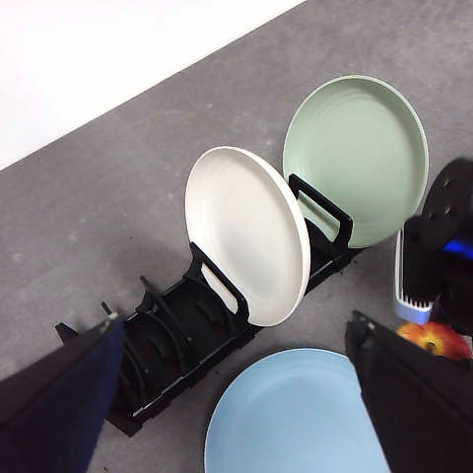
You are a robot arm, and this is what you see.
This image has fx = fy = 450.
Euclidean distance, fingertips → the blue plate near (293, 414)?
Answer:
37.5cm, roughly.
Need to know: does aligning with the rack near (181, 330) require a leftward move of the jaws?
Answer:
Yes.
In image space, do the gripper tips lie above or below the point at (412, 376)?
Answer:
In the 2D image, the gripper tips are above the point at (412, 376).
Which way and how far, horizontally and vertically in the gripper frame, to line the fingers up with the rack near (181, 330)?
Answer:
You'd move 6.4cm to the left and 21.5cm down.
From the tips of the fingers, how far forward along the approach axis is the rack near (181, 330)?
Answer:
Approx. 33.9cm.
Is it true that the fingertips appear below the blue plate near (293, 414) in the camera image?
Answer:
No.
